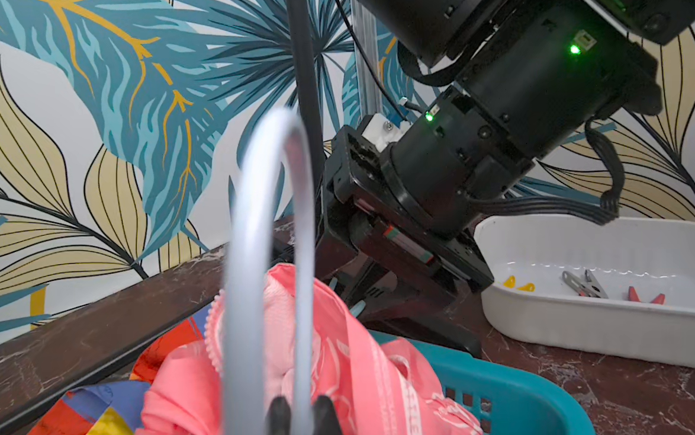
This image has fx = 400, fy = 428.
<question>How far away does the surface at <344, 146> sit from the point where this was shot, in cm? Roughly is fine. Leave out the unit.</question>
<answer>22</answer>
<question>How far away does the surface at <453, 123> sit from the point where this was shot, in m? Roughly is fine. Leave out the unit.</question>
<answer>0.19</answer>
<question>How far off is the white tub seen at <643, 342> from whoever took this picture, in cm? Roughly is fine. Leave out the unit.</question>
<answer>39</answer>
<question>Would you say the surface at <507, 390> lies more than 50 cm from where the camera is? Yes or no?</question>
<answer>no</answer>
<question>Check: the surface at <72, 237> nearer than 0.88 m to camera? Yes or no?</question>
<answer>yes</answer>
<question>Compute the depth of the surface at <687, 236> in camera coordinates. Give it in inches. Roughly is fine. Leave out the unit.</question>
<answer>19</answer>
